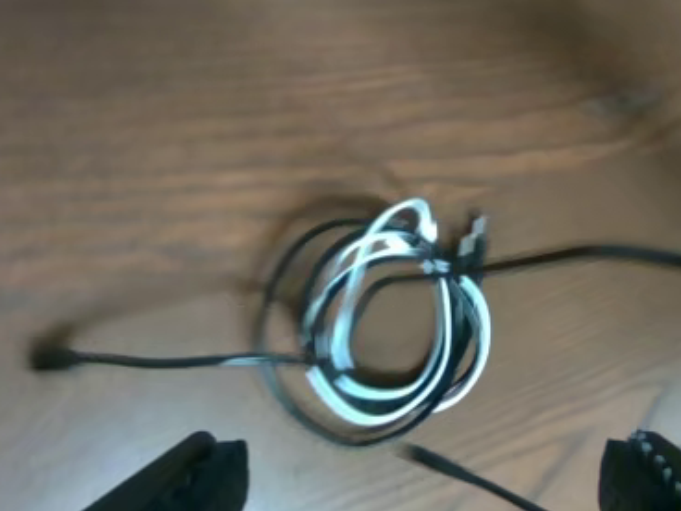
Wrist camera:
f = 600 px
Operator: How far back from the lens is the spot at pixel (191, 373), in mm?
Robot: The camera sees the spot at pixel (191, 373) at a depth of 318 mm.
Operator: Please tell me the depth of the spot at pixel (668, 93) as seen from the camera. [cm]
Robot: The estimated depth of the spot at pixel (668, 93) from the camera is 46.3 cm.
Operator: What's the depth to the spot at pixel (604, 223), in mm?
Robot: The spot at pixel (604, 223) lies at roughly 424 mm from the camera.
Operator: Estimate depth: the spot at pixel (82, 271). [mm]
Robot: In camera coordinates, the spot at pixel (82, 271) has a depth of 307 mm.
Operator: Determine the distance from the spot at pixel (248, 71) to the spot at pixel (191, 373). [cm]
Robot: The segment joining the spot at pixel (248, 71) and the spot at pixel (191, 373) has a length of 16.5 cm.
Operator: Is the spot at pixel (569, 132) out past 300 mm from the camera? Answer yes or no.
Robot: Yes
